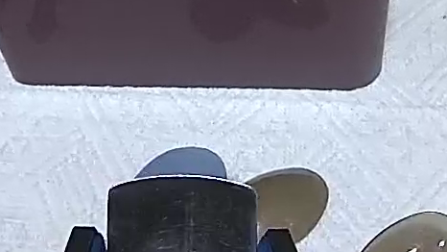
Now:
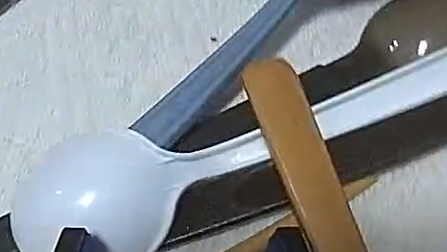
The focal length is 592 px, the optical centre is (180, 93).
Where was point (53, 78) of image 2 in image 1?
out of view
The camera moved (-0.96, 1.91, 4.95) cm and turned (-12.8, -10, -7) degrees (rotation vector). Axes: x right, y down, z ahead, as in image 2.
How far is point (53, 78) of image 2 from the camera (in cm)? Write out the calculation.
Match in image 1: out of view, so can't triangulate
Depth by eye: about 17.2 cm
